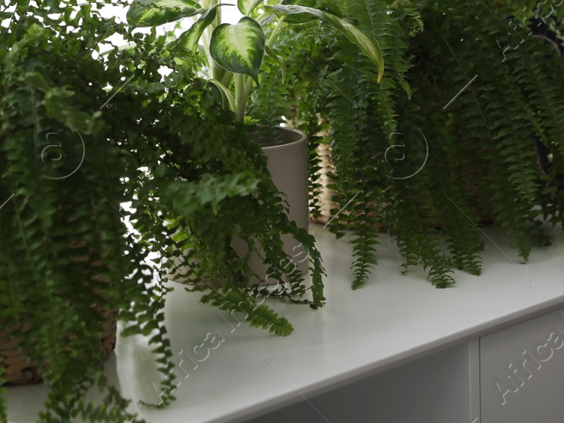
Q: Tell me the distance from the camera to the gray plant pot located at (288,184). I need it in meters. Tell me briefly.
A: 1.76 metres or so.
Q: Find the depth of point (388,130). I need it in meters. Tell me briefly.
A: It's 1.73 metres away.
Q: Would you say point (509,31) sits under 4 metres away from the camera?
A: Yes.
